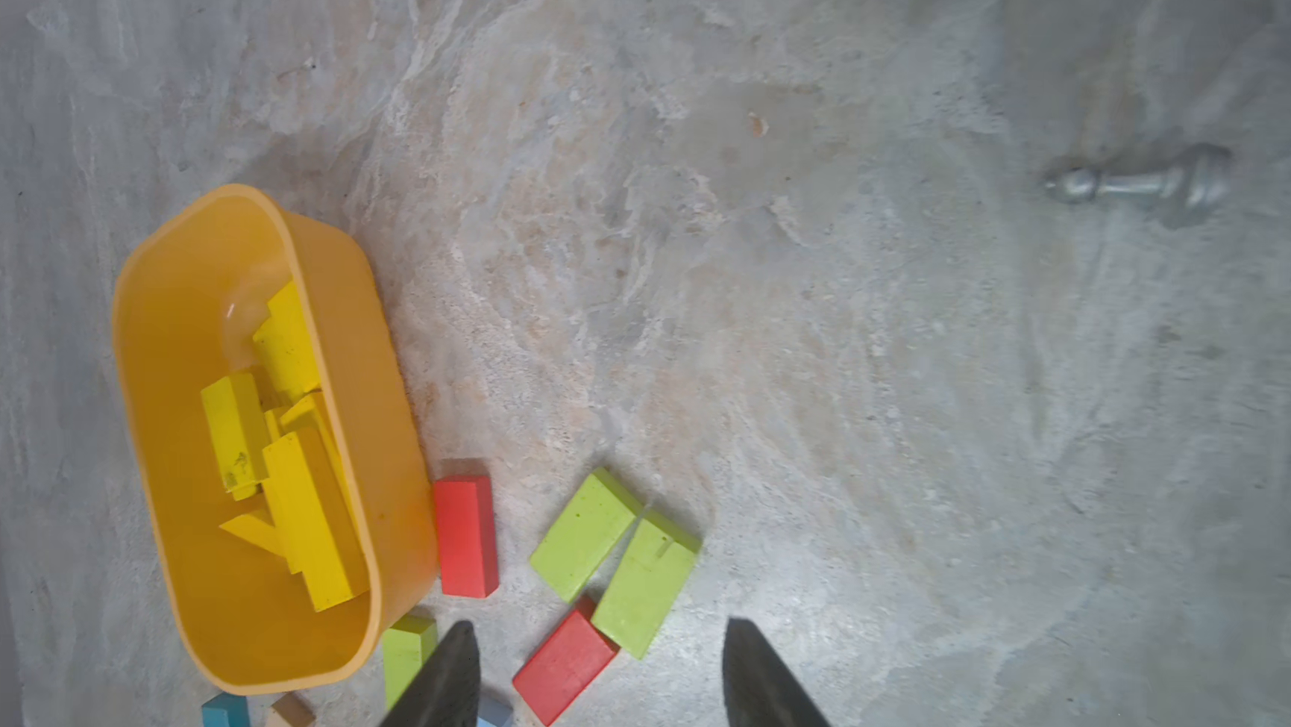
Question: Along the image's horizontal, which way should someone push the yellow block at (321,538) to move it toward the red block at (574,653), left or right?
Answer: right

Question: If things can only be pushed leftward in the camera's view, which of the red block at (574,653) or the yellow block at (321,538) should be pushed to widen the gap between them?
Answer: the yellow block

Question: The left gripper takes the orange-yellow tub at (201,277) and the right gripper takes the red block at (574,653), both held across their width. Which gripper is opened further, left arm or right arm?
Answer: left arm

